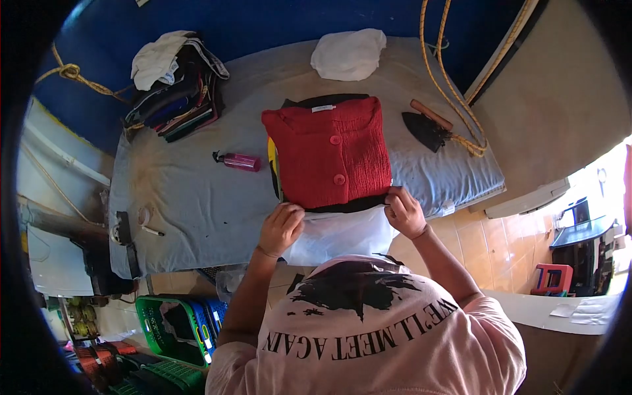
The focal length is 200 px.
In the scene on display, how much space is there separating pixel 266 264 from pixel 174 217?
0.51 metres

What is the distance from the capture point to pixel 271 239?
381 mm

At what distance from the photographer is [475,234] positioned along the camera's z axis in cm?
129.3

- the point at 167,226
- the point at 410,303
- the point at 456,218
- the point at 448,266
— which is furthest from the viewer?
the point at 456,218

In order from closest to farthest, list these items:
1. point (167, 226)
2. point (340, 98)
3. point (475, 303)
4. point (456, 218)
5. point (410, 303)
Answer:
point (410, 303) → point (475, 303) → point (340, 98) → point (167, 226) → point (456, 218)

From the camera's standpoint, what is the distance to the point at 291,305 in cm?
23.2

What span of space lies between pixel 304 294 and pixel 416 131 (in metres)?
0.68

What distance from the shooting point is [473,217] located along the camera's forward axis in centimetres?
132.8

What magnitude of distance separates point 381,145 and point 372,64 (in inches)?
22.24

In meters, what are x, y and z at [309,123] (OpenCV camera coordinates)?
(-0.041, -0.145, 0.431)

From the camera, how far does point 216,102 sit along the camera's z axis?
716mm

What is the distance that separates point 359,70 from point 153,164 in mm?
1004

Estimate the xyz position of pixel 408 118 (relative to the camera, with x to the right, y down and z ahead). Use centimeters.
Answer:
(31.2, -27.4, 71.6)

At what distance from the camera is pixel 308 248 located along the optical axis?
1.783 feet

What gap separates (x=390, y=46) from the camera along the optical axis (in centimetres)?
85.4

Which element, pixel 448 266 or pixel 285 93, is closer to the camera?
pixel 448 266

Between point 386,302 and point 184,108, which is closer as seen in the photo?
point 386,302

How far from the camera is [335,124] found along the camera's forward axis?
42.6cm

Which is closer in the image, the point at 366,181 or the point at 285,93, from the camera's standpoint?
the point at 366,181

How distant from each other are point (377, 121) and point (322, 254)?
1.336 ft

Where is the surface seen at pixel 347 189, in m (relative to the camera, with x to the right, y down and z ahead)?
(0.036, 0.002, 0.380)

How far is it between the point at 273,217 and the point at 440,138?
63.5 centimetres

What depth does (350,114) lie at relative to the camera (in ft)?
1.45
